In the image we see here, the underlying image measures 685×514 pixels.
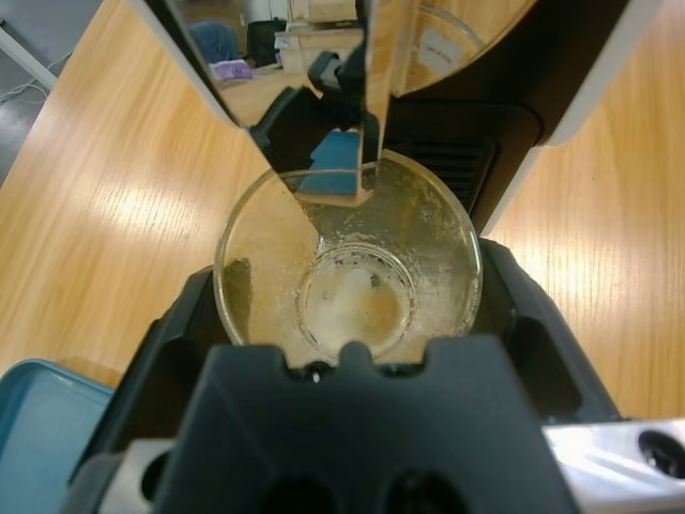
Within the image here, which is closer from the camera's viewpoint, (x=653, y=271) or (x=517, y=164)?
(x=517, y=164)

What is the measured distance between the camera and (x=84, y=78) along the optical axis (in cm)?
30.0

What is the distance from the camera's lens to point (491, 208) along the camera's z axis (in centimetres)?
11.9

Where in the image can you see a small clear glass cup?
[349, 268]

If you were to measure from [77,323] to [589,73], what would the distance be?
0.302 meters

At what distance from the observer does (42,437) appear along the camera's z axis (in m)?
0.205

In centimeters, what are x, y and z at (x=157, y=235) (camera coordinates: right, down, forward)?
(-14.2, -3.1, 23.5)

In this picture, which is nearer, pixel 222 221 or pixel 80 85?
pixel 222 221

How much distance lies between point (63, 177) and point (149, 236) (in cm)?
11.5

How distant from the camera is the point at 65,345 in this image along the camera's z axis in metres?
0.223

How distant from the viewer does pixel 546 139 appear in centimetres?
8.0

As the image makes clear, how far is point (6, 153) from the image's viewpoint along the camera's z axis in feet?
4.806

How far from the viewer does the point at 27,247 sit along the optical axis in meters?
0.254

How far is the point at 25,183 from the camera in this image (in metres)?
0.275

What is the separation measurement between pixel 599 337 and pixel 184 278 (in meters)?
0.256

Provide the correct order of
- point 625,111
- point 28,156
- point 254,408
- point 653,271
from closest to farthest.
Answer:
point 254,408, point 653,271, point 625,111, point 28,156

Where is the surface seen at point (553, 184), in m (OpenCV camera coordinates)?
(0.126, -0.057, 0.195)

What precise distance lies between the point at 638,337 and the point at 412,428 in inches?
7.41
